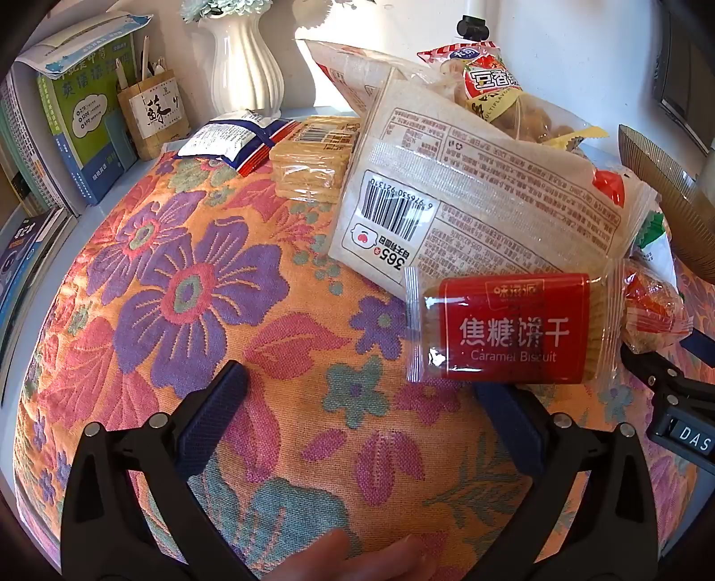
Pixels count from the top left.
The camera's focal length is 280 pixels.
Tell me how far into the scene point (457, 482) sits, measured from the camera. Tell me briefly. Looks like 8.0 cm.
Would you say point (356, 303) is behind point (448, 347), depth-wise, from the camera's view? yes
what depth is point (517, 362) at
Tell me briefly. It's about 7.2 cm away.
Let me know the depth of point (310, 365). Tell me briefly. Roughly 11.1 cm.
From this vantage point, how far off is point (424, 512)? Tell me briefly. I'd say 7.4 cm.
Point (424, 512) from point (457, 482), distance? Tell me briefly. About 1.7 cm, straight-line.
What's the range from the camera to point (459, 240)? Tell me briefly. 9.7 cm from the camera.
